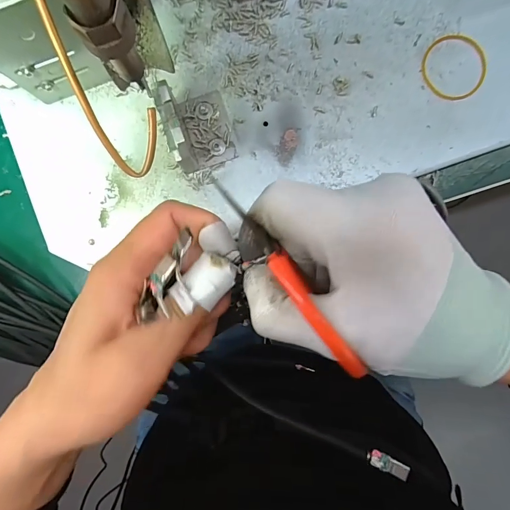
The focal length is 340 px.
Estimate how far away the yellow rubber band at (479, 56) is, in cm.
25.0
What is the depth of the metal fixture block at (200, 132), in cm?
22.9
